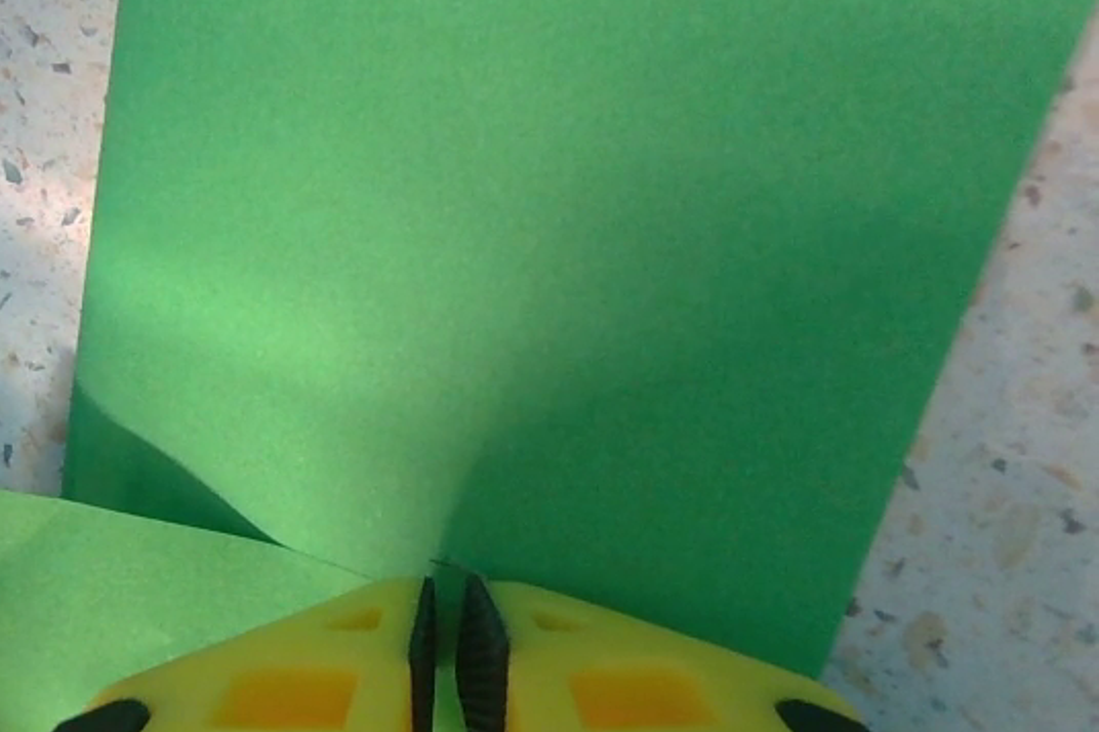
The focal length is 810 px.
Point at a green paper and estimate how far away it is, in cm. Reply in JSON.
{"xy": [558, 167], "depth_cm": 8.3}
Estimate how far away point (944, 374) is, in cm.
7.1
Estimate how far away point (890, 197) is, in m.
0.071
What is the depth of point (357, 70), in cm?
9.1
